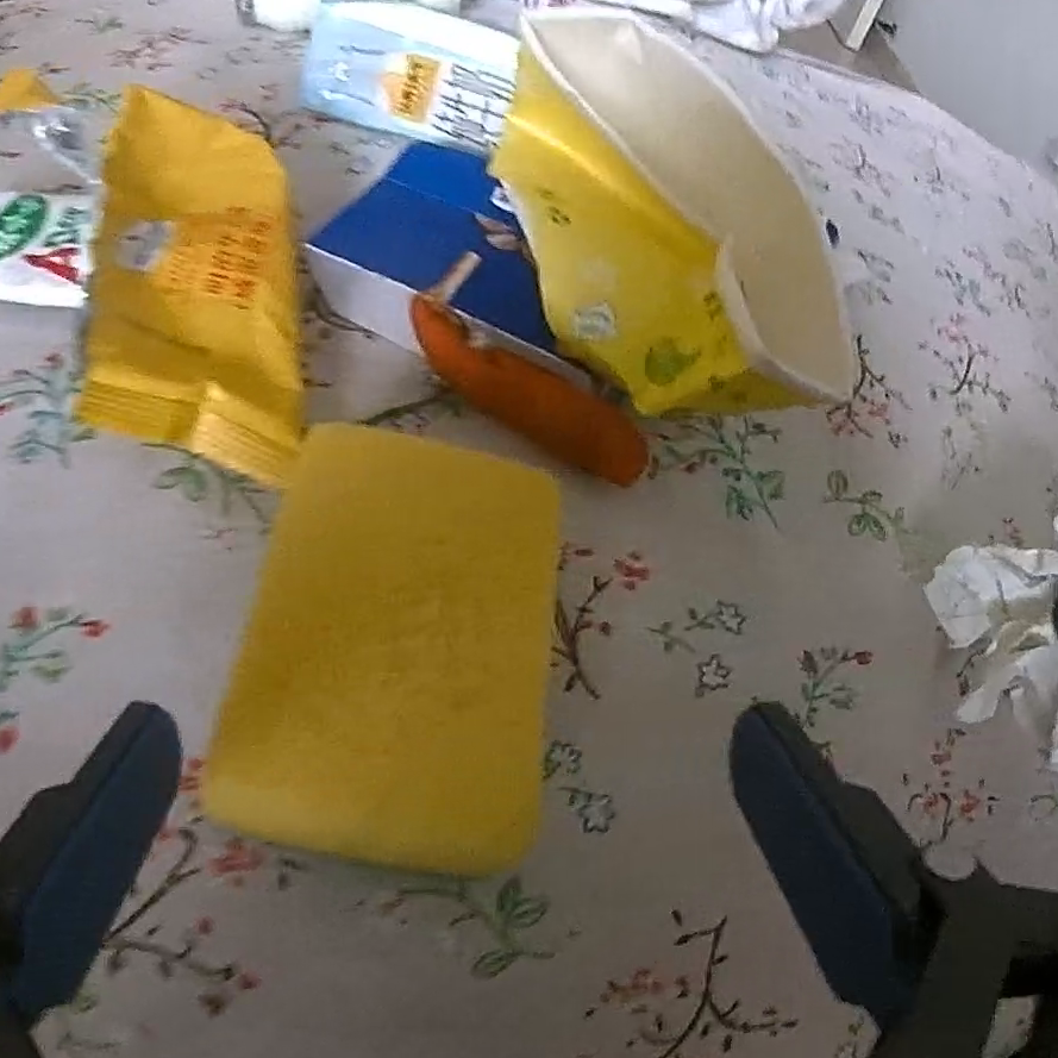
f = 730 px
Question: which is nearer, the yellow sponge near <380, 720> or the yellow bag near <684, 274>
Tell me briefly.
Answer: Going with the yellow sponge.

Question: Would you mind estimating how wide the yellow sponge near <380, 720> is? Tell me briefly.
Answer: 2.2 in, roughly.

